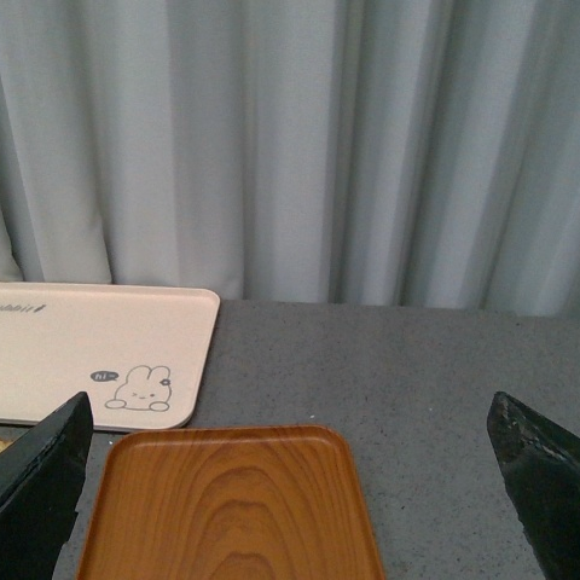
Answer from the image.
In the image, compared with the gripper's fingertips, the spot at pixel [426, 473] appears lower.
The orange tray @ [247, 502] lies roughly 13.2 inches from the fingertips.
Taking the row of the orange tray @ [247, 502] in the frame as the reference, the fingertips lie above it.
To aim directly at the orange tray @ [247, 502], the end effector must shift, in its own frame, down.
